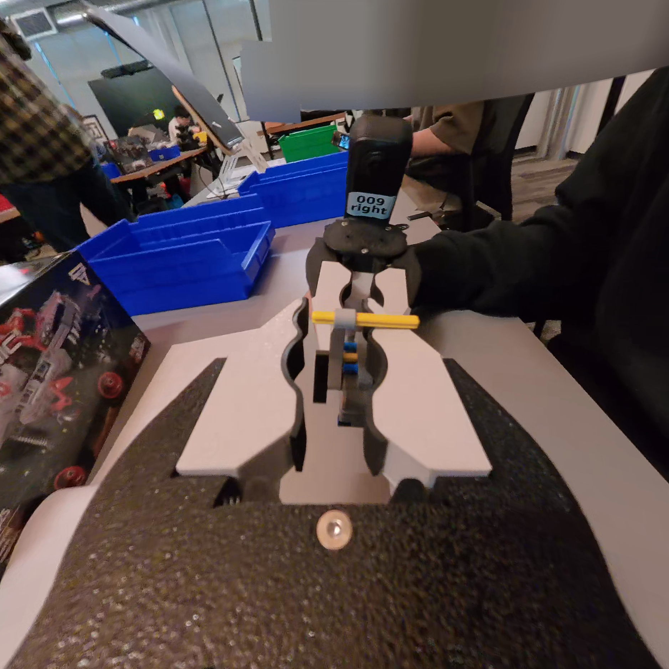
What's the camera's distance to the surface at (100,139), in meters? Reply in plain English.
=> Seen from the camera, the surface at (100,139) lies at a depth of 4.175 meters.
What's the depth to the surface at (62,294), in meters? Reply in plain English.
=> From the viewpoint of this photo, the surface at (62,294) is 0.280 meters away.
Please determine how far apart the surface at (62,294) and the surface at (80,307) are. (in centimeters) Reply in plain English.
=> Taking depth into account, the surface at (62,294) and the surface at (80,307) are 2.0 centimeters apart.
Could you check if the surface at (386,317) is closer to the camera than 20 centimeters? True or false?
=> True.
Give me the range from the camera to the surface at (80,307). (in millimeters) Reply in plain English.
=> From the viewpoint of this photo, the surface at (80,307) is 296 millimeters away.
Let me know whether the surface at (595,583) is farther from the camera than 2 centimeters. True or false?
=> True.
